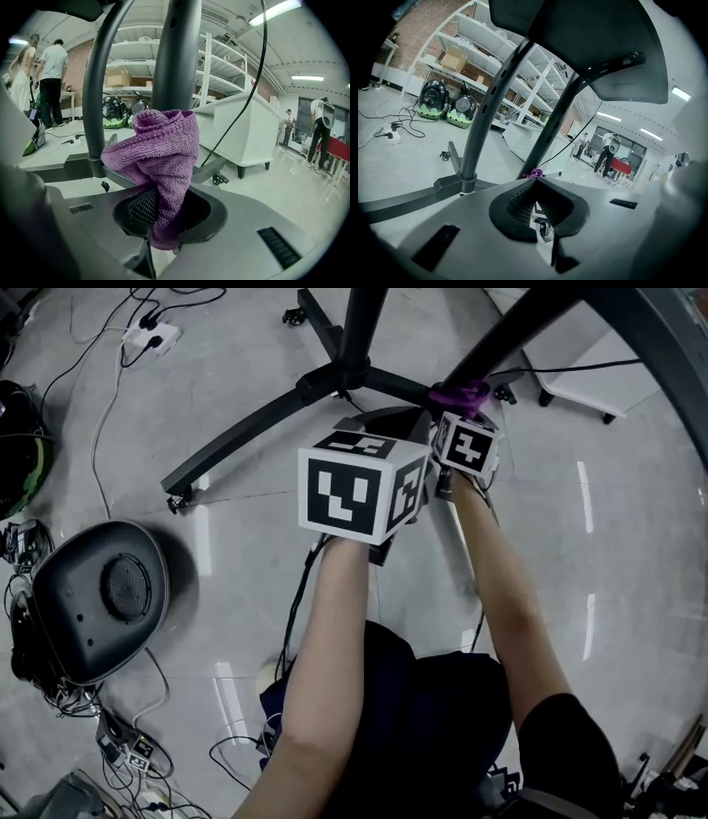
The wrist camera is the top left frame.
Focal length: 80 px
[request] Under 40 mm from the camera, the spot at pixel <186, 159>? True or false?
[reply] false
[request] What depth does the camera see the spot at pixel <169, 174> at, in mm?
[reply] 82 mm
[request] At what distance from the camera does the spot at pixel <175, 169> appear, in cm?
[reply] 8.2 cm
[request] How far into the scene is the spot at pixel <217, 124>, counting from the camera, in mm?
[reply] 533 mm
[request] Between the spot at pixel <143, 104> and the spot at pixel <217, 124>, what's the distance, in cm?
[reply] 90.2 cm
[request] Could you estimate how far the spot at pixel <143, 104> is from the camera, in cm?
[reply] 99.2 cm
